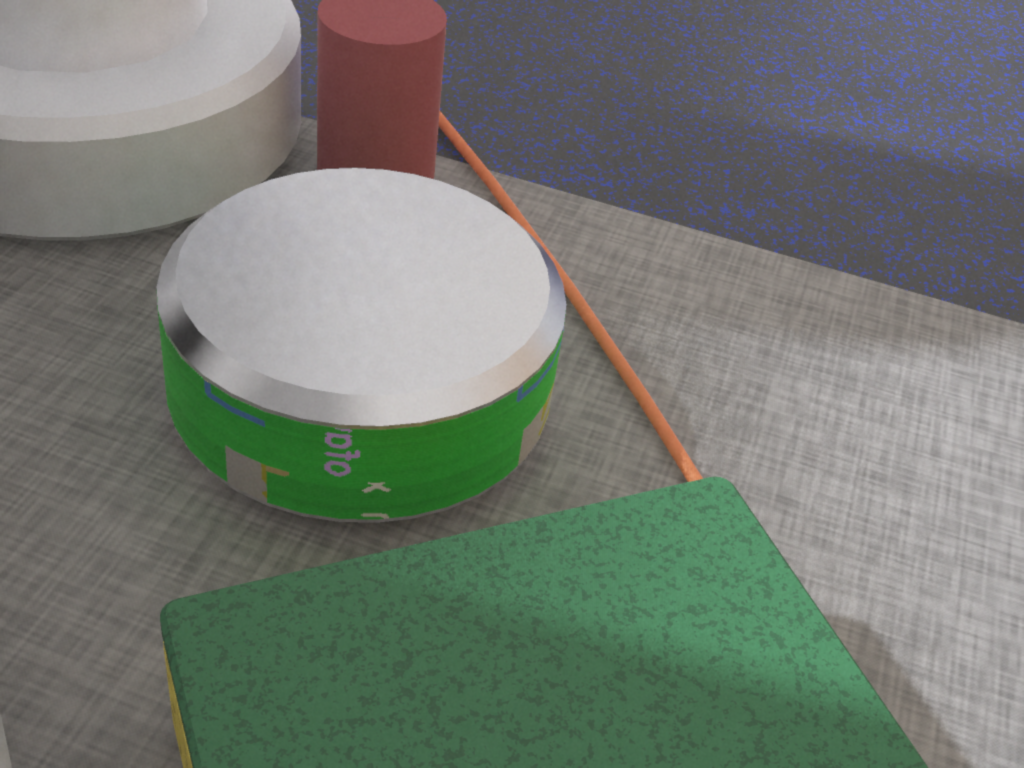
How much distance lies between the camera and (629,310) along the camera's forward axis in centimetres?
31.7

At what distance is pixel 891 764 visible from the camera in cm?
18.9

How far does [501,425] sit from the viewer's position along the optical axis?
0.814ft

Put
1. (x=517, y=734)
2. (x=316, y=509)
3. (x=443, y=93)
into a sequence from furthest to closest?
(x=443, y=93), (x=316, y=509), (x=517, y=734)

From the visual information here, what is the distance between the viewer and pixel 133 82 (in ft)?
1.002

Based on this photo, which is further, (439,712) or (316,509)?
(316,509)

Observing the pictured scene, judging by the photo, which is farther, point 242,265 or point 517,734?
point 242,265

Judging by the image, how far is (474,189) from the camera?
1.149 ft

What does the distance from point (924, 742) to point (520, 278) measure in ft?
0.394

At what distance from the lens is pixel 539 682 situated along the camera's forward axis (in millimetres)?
193

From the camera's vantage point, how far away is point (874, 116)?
0.409 m

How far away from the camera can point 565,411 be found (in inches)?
11.27

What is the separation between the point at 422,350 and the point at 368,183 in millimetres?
58

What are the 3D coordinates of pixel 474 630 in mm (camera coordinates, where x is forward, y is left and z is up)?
(199, 6, -39)

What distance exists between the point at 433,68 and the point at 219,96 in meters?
0.055

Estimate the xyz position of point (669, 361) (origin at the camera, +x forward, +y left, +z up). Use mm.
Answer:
(304, -38, 5)

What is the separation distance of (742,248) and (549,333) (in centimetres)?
10.8
